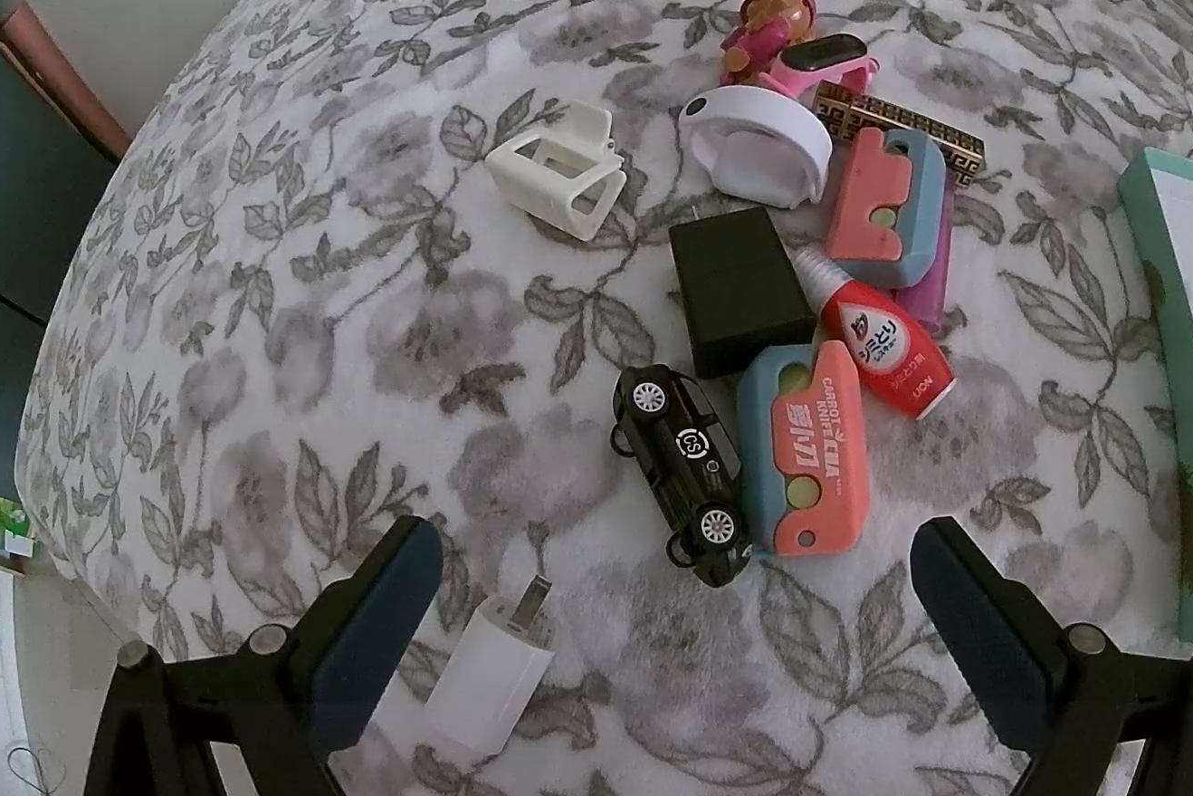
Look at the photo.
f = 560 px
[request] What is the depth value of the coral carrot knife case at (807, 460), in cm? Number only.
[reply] 17.2
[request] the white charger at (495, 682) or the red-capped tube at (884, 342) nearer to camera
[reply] white charger
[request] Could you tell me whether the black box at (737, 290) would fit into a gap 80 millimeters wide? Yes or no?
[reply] yes
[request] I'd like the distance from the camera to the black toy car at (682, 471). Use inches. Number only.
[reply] 6.6
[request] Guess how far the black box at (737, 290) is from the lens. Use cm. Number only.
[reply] 18.8
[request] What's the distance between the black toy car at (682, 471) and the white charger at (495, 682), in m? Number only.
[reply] 0.088
